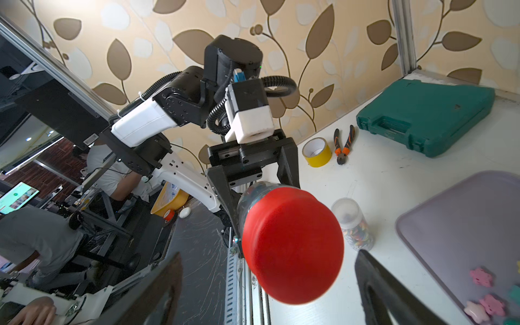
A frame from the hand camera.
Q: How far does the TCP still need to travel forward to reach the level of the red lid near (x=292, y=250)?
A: 0.4 inches
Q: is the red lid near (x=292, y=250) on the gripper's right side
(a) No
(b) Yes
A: (b) Yes
